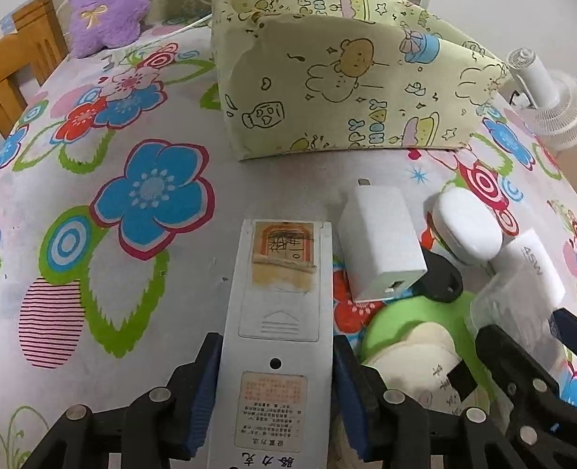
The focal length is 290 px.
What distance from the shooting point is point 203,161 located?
0.599ft

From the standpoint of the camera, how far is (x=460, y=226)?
0.504 ft

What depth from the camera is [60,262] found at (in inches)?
5.36

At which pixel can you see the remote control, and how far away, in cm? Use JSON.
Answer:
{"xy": [278, 337], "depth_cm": 10.4}

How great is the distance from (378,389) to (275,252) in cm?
7.1

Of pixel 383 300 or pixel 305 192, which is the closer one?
pixel 383 300

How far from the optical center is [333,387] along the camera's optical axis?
0.098 metres

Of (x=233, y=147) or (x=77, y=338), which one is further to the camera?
(x=233, y=147)

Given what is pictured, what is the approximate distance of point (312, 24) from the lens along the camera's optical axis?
11.0 cm

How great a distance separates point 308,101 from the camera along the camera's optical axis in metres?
0.154

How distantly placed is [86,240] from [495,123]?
0.426 metres

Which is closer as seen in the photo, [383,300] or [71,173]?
[383,300]

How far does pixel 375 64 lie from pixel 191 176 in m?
0.130

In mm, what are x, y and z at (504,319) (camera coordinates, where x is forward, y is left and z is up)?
(112, -111, -39)

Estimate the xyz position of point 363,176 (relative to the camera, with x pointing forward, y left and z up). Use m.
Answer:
(0.187, -0.051, 0.039)

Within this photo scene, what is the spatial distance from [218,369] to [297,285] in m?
0.046

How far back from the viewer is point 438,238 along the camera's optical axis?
16.8 centimetres

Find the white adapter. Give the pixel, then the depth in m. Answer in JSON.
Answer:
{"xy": [381, 243], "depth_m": 0.118}

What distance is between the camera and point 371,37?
4.68 inches

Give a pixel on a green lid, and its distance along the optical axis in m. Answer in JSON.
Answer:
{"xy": [411, 318], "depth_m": 0.129}
